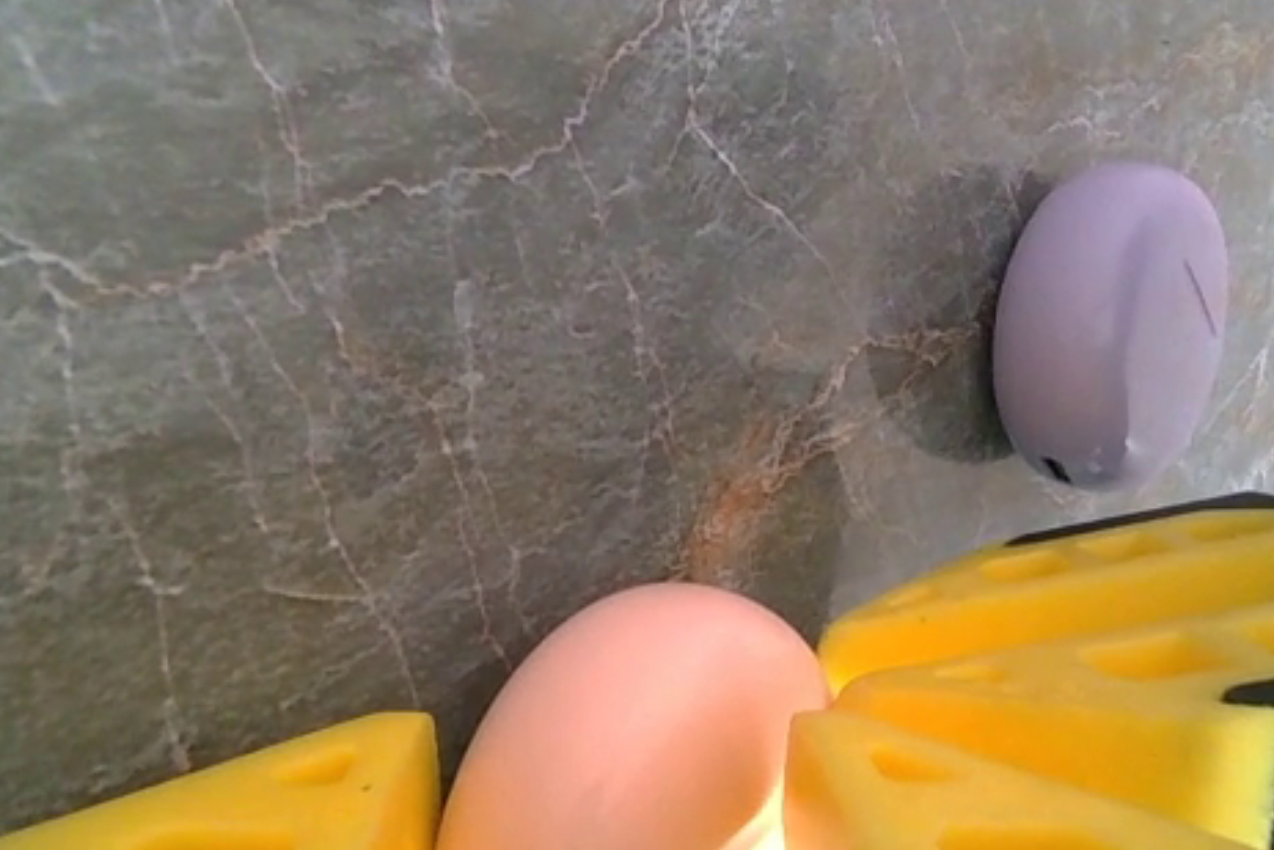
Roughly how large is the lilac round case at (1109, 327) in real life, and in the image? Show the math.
Real span ≈ 4.7 cm
Edges: (1087, 484), (1132, 163)
Span in pixels = √((1132 − 1087)² + (484 − 163)²) = 324 px
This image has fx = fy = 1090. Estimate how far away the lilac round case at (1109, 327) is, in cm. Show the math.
Depth = focal length × real span / span in pixels = 1090 × 4.7 / 324 = 15.8 cm
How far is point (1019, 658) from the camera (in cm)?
10.1
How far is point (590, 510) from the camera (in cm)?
10.8
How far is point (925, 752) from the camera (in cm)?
7.8
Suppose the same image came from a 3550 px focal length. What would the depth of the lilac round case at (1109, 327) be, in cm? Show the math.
Depth = focal length × real span / span in pixels = 3550 × 4.7 / 324 = 51.5 cm
